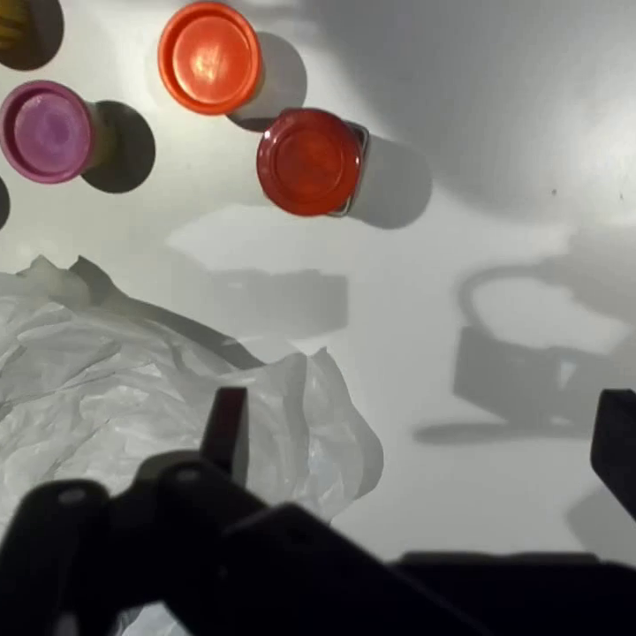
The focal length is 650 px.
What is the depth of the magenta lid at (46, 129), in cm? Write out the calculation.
Actual size ≈ 5.0 cm
Edge pixels: (46, 80), (46, 183)
Size in pixels = 183 - 80 = 103 px
Distance = focal length × actual size / size in pixels = 650 × 5.0 / 103 = 31.6 cm
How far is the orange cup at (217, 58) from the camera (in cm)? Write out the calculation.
Actual size ≈ 5.0 cm
Edge pixels: (158, 58), (261, 58)
Size in pixels = 261 - 158 = 103 px
Distance = focal length × actual size / size in pixels = 650 × 5.0 / 103 = 31.6 cm
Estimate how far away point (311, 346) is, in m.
0.399
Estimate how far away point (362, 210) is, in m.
0.374
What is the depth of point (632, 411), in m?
0.143
